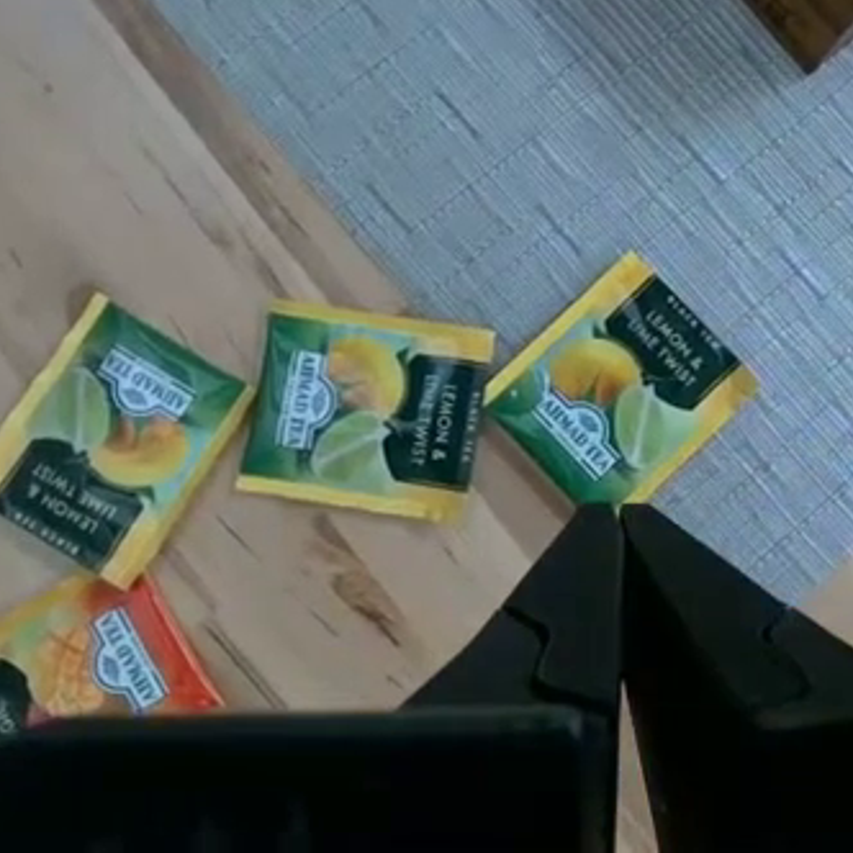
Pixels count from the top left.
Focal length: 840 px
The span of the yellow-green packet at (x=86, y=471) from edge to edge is 2.5 in.
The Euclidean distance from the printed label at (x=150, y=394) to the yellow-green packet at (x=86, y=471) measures 1.2 in.
